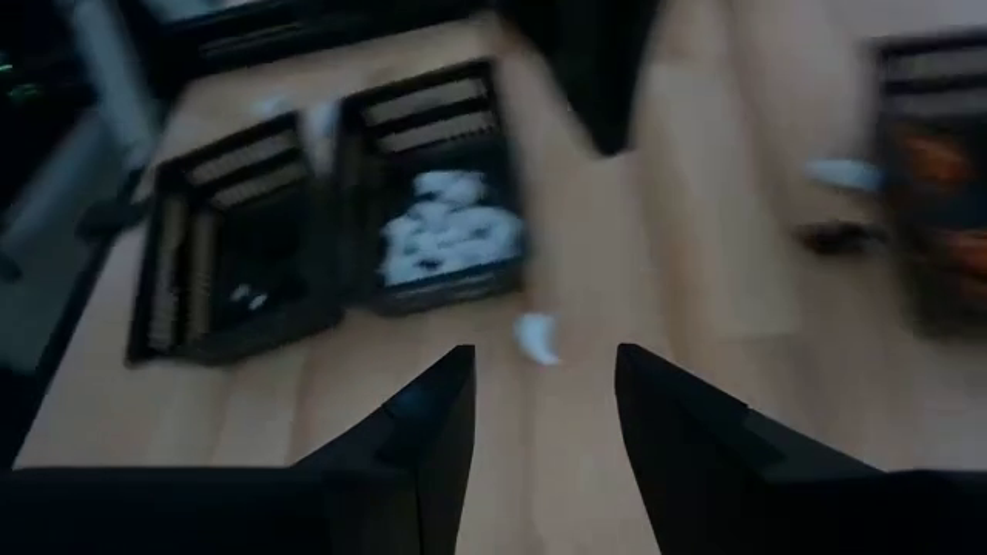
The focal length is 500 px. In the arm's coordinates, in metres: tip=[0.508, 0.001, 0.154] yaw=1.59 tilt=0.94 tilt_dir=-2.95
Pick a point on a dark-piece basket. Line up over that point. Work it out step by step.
Dark-piece basket: pixel (238, 290)
Where the gripper would land: (591, 485)
Offset right in the picture ≈ -0.217 m
Offset up in the picture ≈ 0.126 m
Picture right, in the arm's axes = (cos(yaw), sin(yaw)) = (cos(1.59), sin(1.59)) = (-0.019, 1.000)
Picture up, in the arm's axes = (-sin(yaw), cos(yaw)) = (-1.000, -0.019)
Move = offset right × picture right + offset up × picture up = -0.217 × (-0.019, 1.000) + 0.126 × (-1.000, -0.019) = (-0.122, -0.219) m
Goal = tip + move = (0.508, 0.001) + (-0.122, -0.219) = (0.386, -0.218) m
Length of the move = √((-0.122)² + (-0.219)²) = 0.251 m
Lined up before the move (within 0.02 m)? 0.251 ≥ 0.02, so no
